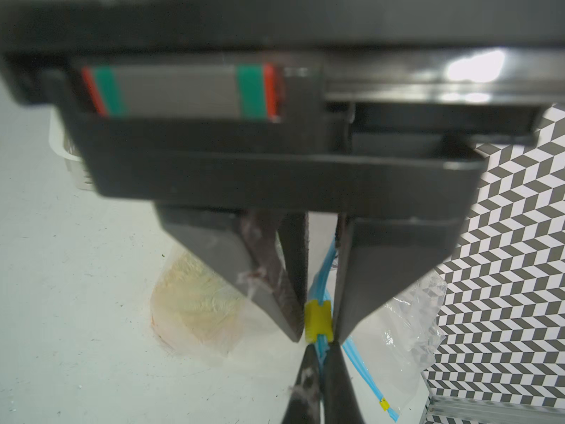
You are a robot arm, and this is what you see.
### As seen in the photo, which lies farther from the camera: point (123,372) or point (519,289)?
Point (519,289).

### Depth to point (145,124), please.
1.8 inches.

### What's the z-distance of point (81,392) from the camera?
10.4 inches.

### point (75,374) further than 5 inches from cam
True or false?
True.

